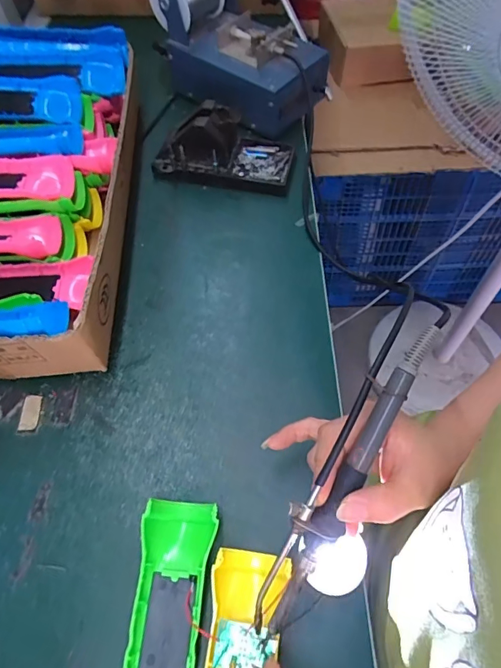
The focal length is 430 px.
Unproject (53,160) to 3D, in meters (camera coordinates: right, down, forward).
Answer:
(-0.191, -0.168, 0.420)

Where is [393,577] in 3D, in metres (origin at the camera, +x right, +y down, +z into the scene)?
(0.086, 0.145, 0.266)

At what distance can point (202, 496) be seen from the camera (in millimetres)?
340

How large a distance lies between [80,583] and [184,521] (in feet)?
0.26

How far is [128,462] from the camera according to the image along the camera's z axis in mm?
355

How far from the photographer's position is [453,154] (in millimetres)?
762

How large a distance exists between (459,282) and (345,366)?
394 millimetres

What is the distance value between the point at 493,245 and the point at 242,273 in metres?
0.88

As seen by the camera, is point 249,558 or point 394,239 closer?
point 249,558

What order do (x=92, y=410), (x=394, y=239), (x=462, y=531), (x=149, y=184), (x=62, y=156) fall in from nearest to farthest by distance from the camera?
(x=462, y=531) < (x=92, y=410) < (x=62, y=156) < (x=149, y=184) < (x=394, y=239)

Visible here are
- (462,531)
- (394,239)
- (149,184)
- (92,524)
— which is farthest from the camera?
(394,239)

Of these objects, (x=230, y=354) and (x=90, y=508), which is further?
(x=230, y=354)

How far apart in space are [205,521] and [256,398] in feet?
0.34

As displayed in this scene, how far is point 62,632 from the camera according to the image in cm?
30.2

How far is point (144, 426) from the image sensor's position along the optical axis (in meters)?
0.37

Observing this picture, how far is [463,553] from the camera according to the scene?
0.661 feet

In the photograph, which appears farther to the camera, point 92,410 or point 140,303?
point 140,303

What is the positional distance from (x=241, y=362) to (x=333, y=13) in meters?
0.89

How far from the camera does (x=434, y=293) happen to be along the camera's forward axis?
1.24m

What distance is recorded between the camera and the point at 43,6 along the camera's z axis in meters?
0.70

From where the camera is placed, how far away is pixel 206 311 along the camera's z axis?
0.42 m

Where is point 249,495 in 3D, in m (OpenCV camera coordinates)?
(-0.001, 0.123, 0.339)

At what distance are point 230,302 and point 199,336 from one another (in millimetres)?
47
